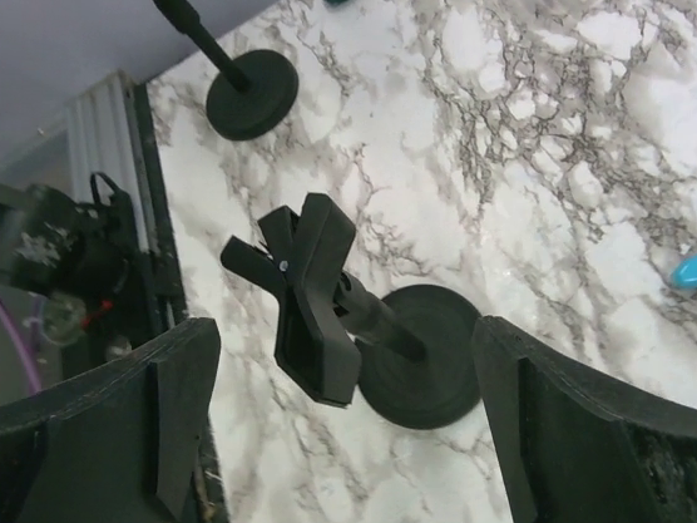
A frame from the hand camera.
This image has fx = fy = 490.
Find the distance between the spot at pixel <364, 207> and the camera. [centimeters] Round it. 45 cm.
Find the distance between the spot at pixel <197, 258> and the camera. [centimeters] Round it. 50 cm.
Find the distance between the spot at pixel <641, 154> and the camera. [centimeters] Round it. 37 cm.
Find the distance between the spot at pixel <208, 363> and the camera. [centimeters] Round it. 14 cm.
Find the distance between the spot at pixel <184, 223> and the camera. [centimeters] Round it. 52 cm.
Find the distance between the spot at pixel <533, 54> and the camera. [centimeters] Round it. 43 cm.
